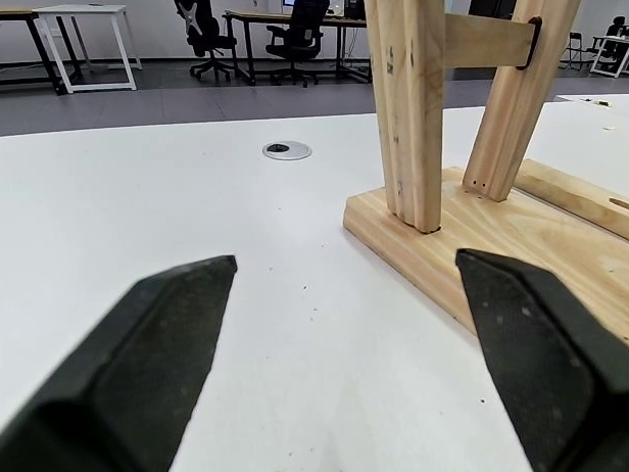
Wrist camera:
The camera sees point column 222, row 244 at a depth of 24.0 centimetres.
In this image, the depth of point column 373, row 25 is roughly 17.2 centimetres.
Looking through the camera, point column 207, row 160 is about 35.9 centimetres away.
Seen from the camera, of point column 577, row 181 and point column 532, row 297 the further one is point column 577, row 181.
